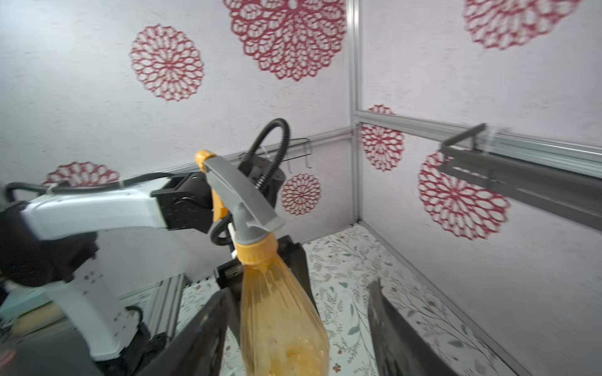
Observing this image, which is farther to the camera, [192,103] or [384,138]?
[384,138]

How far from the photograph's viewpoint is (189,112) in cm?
61.8

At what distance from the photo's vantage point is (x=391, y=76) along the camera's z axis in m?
0.590

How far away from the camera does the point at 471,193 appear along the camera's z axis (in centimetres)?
46.5

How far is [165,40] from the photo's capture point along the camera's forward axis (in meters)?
0.546

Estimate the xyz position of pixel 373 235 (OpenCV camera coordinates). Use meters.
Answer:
(0.296, 0.188, 0.830)

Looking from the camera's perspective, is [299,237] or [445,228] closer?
[445,228]

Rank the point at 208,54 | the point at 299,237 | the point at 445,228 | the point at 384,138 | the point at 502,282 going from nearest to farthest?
the point at 502,282, the point at 445,228, the point at 208,54, the point at 384,138, the point at 299,237

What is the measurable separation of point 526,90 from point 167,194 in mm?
561

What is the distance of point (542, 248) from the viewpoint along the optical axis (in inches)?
14.63

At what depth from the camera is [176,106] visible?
604 mm

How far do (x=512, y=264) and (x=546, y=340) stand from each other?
0.443 feet

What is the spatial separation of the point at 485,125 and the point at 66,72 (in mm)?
927

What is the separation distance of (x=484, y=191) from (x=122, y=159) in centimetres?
91.6

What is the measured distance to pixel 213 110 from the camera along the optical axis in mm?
636

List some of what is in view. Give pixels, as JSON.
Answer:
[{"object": "orange collar", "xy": [253, 251]}]

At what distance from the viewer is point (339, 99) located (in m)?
0.749

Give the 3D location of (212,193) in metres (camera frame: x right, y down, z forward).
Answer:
(-0.124, 0.012, 0.303)
